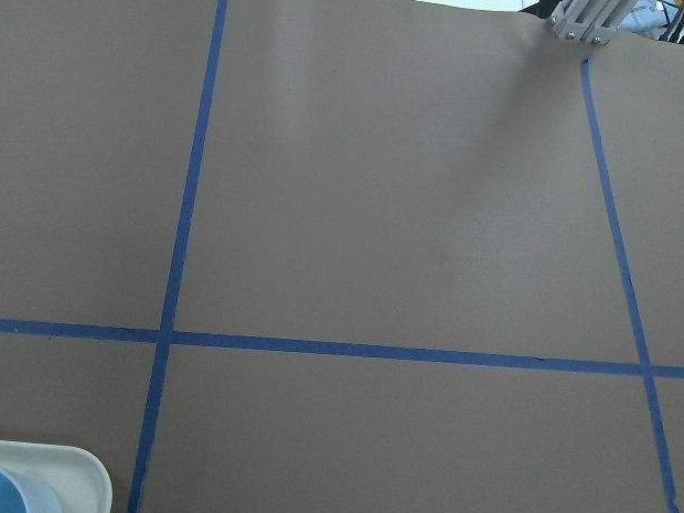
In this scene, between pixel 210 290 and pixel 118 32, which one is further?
pixel 118 32

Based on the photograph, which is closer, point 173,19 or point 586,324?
point 586,324

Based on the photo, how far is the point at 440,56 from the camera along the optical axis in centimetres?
54.5

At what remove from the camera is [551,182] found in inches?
19.75

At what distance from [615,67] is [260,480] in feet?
1.854

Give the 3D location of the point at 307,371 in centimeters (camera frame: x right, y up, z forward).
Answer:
(-2.7, -8.8, 39.2)

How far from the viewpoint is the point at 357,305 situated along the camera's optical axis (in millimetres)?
420

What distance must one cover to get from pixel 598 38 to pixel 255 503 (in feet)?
1.921

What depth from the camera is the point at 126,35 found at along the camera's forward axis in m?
0.493

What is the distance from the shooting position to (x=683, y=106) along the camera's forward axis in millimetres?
574

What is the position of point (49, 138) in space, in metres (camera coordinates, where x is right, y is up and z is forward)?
(-0.251, 0.101, 0.438)

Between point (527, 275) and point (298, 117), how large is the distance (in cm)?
25.5

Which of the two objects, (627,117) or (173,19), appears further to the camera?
(627,117)

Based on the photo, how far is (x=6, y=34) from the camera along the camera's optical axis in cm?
47.3

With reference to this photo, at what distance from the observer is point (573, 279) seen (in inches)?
18.18

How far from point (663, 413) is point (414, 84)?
14.76 inches

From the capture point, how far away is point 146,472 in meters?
0.347

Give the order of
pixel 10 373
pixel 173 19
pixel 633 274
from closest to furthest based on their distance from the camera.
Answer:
1. pixel 10 373
2. pixel 633 274
3. pixel 173 19

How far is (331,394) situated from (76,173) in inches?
10.98

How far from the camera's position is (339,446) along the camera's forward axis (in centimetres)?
37.4

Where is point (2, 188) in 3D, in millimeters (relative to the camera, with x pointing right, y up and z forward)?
(-275, 55, 413)

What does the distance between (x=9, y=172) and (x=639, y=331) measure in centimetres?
55.3

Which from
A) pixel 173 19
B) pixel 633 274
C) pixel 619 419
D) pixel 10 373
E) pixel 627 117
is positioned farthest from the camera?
pixel 627 117
